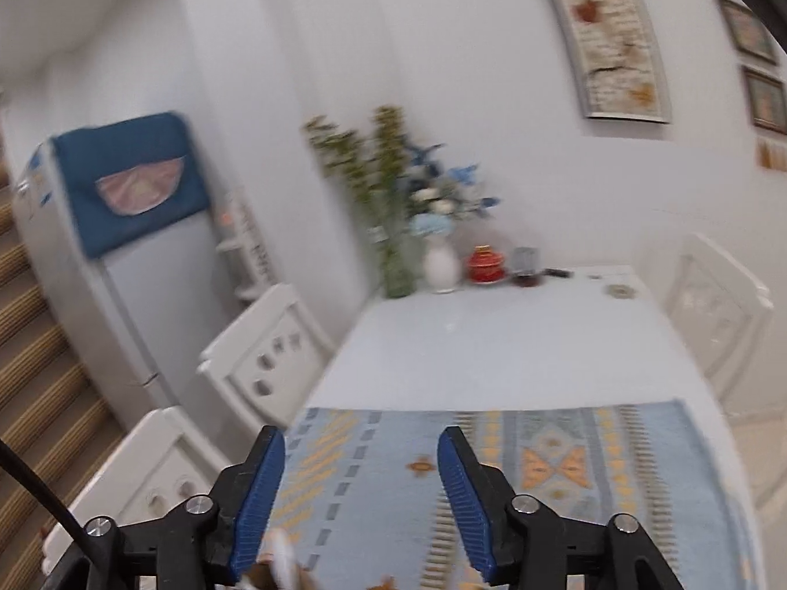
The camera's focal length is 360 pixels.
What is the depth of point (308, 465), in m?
0.547
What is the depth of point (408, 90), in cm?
77.4
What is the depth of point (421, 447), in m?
0.523
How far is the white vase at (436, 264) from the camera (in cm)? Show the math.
Physical size ~ 10.8 cm
Edge pixels: (422, 264), (461, 264)
Size in the image = 461 - 422 = 39 px
Distance from the camera = focal length * physical size / size in the image = 360 * 10.8 / 39 = 99.7 cm
